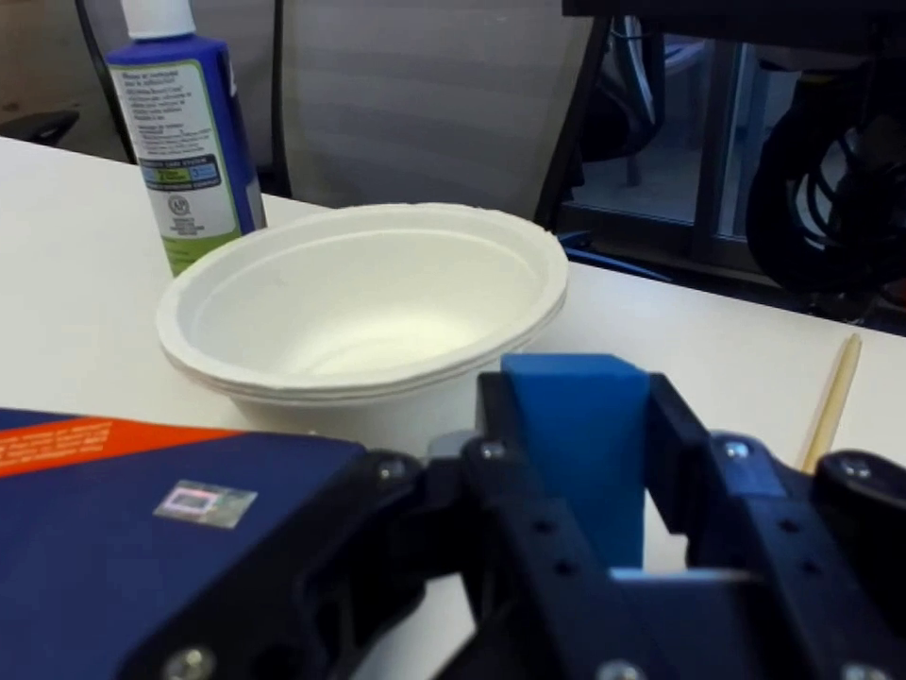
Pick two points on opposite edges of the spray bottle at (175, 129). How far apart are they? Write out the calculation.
Real size: about 5.0 cm
Edges: (130, 143), (240, 110)
Apparent size = sqrt((240 - 130)^2 + (143 - 110)^2) = 115 px
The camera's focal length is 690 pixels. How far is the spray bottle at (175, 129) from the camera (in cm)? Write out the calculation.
Distance from the camera = focal length * real size / apparent size = 690 * 5.0 / 115 = 30.0 cm
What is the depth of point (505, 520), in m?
0.098
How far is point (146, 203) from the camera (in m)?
0.573
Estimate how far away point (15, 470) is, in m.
0.203
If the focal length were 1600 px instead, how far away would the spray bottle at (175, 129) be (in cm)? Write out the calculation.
Distance from the camera = focal length * real size / apparent size = 1600 * 5.0 / 115 = 69.6 cm
